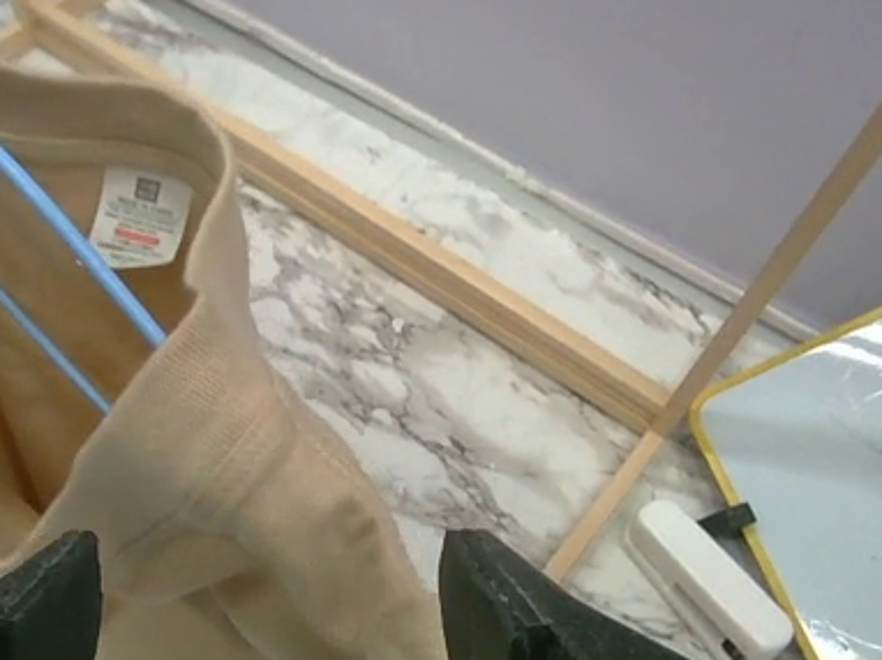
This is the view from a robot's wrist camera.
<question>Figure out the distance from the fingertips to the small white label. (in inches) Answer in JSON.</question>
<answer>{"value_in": 4.7}</answer>
